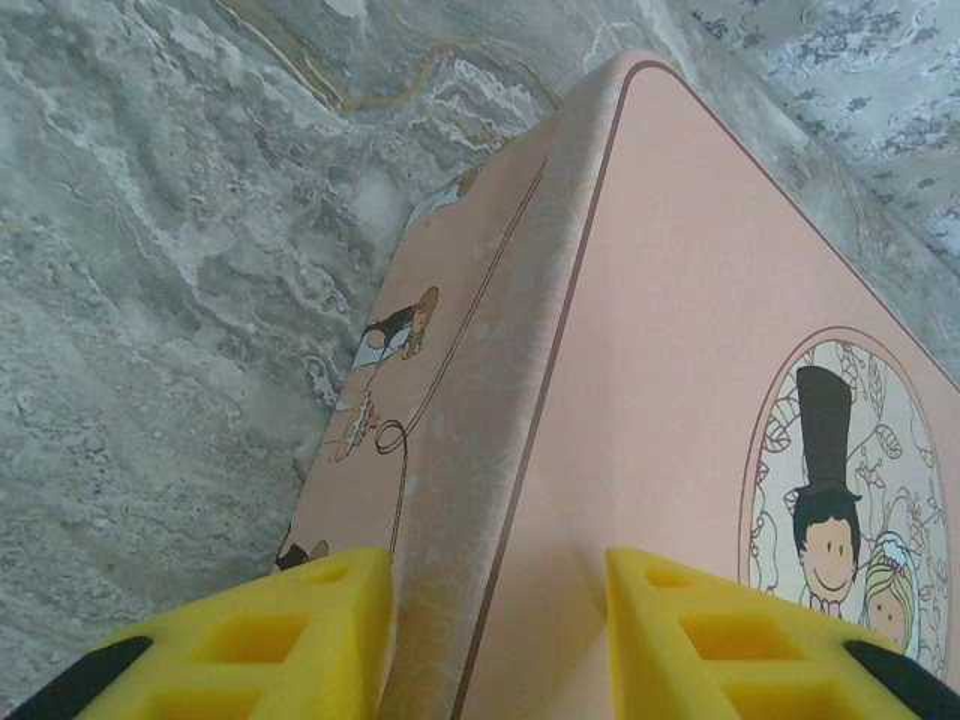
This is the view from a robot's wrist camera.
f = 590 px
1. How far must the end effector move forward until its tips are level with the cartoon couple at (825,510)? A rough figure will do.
4 cm.
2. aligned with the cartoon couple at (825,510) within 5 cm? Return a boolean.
False
